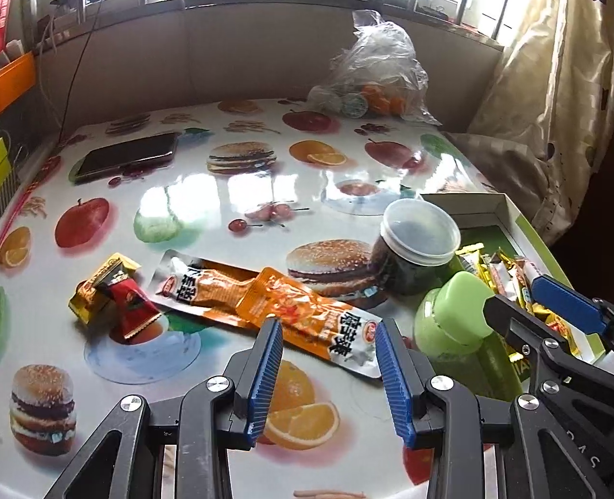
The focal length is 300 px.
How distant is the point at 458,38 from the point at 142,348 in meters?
0.82

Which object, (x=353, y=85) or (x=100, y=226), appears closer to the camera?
(x=100, y=226)

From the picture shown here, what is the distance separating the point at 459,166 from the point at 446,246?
276mm

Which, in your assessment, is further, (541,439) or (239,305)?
(239,305)

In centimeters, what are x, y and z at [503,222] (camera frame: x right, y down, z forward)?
(25.9, -3.6, 33.0)

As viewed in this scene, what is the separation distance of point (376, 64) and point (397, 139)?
0.14m

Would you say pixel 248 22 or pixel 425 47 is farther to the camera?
pixel 425 47

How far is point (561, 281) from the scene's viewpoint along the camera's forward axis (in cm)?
24.3

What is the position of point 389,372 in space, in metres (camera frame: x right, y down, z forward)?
(0.027, 0.042, 0.092)

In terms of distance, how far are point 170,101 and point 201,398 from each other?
0.60m

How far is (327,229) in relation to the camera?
303 mm

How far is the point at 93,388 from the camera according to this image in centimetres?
17.2

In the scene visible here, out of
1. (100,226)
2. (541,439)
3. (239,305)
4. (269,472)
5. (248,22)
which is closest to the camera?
(541,439)

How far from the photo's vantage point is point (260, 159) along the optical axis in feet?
1.24

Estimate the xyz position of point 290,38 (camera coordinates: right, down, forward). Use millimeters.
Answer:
(-39, -411, 476)

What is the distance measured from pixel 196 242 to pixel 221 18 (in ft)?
1.48

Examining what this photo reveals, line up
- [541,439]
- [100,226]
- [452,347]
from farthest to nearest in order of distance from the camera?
1. [100,226]
2. [452,347]
3. [541,439]

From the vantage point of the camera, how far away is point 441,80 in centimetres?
59.4

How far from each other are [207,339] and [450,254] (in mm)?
201

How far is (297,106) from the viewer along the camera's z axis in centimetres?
50.9

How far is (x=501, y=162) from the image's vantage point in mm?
568

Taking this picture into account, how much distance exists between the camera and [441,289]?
198mm

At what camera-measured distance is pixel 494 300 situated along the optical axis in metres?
0.13
